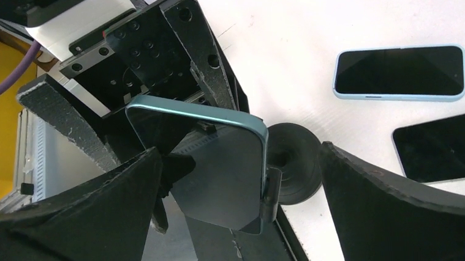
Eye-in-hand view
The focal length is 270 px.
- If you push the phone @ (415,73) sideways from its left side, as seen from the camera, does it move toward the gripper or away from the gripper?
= away from the gripper
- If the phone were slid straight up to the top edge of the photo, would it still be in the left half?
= no
